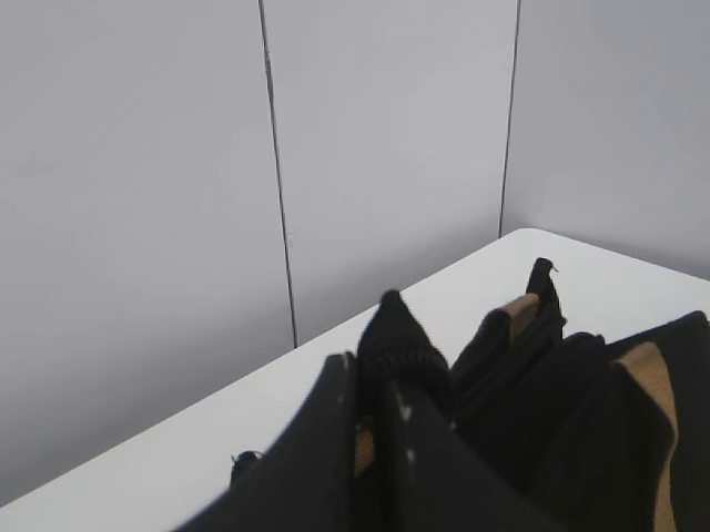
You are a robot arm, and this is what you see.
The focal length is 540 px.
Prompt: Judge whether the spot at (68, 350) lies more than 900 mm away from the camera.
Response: No

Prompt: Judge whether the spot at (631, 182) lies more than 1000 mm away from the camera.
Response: No

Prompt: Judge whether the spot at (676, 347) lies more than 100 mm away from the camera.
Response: Yes

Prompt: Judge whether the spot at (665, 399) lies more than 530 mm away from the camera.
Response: No

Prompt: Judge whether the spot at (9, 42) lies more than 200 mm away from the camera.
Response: Yes

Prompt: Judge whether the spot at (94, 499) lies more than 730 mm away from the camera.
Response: No

